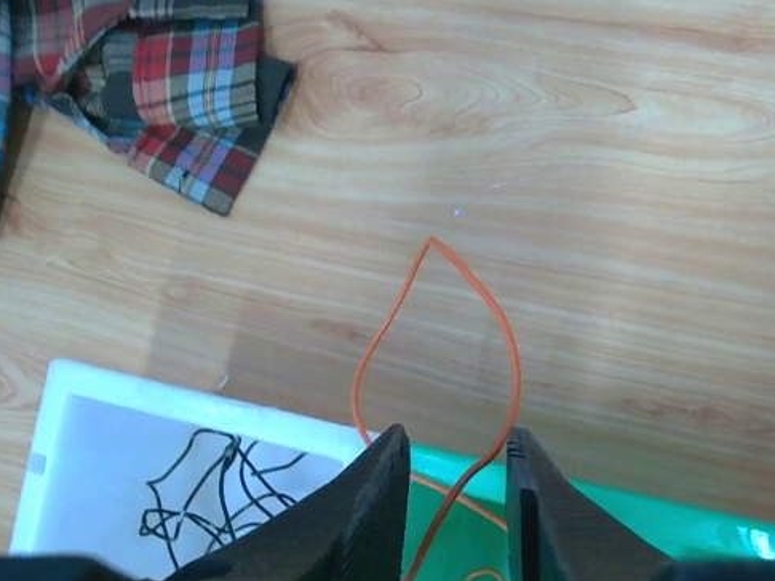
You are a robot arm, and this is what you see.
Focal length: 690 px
Q1. Is the gripper more to the left than the green tray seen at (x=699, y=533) is? (Y/N)
A1. Y

